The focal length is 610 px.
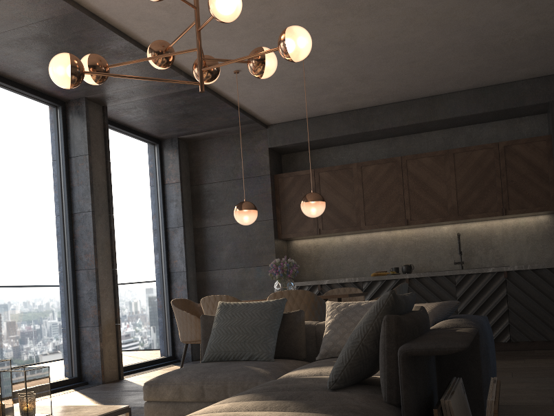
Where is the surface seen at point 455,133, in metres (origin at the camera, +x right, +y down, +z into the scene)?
(2.24, -0.92, 7.82)

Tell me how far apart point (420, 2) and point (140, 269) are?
4.47 meters

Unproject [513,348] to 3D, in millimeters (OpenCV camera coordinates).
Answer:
(2677, 1578, 6745)

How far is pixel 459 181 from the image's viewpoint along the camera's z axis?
24.3ft

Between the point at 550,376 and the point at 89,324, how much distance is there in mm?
4410

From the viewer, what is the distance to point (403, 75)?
22.1ft

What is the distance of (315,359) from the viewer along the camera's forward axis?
4062 mm

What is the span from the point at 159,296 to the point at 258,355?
4323 millimetres

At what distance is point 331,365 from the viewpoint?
336cm

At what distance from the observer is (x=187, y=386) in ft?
11.3

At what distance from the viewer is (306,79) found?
663cm

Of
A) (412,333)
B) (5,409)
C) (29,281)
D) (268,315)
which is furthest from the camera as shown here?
(29,281)

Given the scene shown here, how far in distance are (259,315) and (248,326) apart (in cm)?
10

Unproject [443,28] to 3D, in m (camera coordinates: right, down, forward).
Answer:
(1.47, -1.57, 5.62)

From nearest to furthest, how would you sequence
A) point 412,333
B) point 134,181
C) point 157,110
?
1. point 412,333
2. point 157,110
3. point 134,181

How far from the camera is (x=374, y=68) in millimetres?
6460

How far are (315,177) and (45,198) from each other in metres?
3.42

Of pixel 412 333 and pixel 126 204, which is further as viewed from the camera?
pixel 126 204

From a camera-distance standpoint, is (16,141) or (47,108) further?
(47,108)

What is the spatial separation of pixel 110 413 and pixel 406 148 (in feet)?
20.1

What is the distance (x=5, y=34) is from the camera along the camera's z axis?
16.4ft

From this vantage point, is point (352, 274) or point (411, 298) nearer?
point (411, 298)

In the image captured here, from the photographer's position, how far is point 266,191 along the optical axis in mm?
8121
